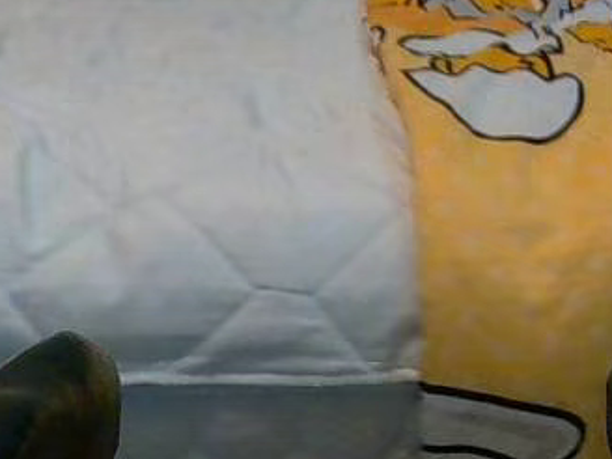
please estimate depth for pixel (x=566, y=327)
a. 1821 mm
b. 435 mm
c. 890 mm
b
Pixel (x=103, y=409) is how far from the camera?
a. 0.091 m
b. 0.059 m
a
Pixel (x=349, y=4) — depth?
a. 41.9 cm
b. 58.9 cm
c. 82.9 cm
c
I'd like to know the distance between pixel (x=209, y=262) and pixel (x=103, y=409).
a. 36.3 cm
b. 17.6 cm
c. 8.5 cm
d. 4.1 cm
a
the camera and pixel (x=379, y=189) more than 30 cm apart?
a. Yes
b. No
a
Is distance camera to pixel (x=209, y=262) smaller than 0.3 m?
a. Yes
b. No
b
